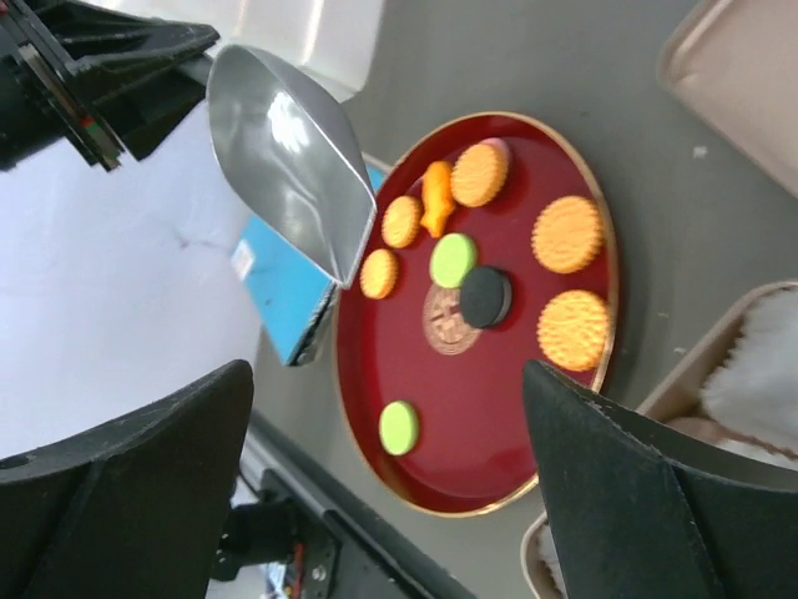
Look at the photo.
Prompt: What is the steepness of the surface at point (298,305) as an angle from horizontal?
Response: 8°

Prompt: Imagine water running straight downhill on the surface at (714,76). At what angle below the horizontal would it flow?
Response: 3°

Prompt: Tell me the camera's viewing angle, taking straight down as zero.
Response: 55°

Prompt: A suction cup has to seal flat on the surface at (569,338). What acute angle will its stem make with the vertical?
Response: 2°

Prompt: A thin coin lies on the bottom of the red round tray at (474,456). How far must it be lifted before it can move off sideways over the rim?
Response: 21mm

